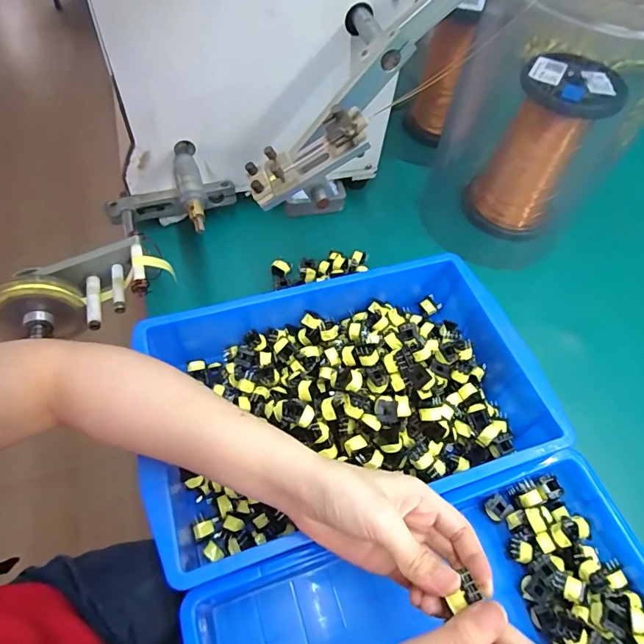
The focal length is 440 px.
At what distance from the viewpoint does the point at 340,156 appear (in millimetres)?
422

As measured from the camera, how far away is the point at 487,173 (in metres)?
0.604

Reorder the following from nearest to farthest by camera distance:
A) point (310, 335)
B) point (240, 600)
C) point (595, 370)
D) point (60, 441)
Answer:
1. point (240, 600)
2. point (310, 335)
3. point (595, 370)
4. point (60, 441)

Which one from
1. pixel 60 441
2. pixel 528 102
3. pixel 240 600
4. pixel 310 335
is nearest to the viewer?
pixel 240 600

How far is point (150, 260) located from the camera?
0.478 metres

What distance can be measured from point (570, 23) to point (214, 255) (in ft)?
1.559

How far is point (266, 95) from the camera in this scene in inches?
19.72

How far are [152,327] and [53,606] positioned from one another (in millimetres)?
298

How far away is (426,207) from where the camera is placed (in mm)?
656

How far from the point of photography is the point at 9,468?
1.117 meters

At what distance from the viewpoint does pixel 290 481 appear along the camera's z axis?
286mm

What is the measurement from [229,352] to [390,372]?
0.178 meters

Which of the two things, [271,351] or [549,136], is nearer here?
[271,351]

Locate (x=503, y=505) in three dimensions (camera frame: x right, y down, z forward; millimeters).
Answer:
(171, 173, 410)

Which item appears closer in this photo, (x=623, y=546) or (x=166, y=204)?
(x=623, y=546)

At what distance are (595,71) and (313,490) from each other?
569 millimetres

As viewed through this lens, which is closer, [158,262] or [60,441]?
[158,262]

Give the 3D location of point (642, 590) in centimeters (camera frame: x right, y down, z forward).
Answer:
(26.4, 22.2, 36.0)

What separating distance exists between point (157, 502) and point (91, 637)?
235mm

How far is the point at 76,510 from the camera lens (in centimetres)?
114.1

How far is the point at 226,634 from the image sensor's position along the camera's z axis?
1.165 feet

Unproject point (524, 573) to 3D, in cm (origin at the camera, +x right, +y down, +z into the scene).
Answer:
(18.2, 22.6, 39.2)

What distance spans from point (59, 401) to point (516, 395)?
41.7 centimetres
